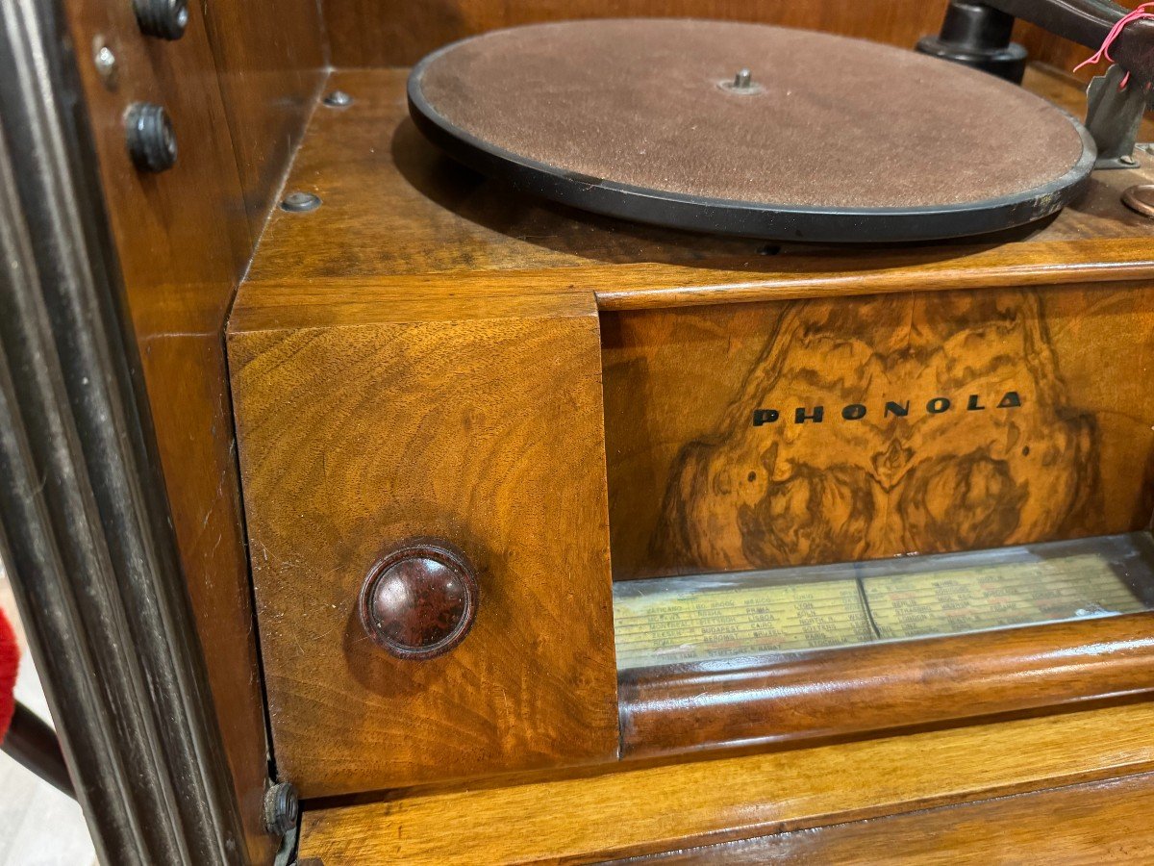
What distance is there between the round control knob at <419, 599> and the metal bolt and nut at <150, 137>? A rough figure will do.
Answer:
189mm
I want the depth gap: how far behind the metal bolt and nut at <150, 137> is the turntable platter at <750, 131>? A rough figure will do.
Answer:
198mm
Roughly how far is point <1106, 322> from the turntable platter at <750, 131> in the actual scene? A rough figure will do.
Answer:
171mm
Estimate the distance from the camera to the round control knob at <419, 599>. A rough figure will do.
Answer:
539mm
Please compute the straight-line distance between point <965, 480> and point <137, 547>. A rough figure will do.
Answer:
360mm
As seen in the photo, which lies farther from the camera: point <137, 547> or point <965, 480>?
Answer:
point <965, 480>
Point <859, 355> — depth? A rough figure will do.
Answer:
607mm
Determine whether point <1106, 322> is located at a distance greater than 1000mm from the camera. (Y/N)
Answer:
N
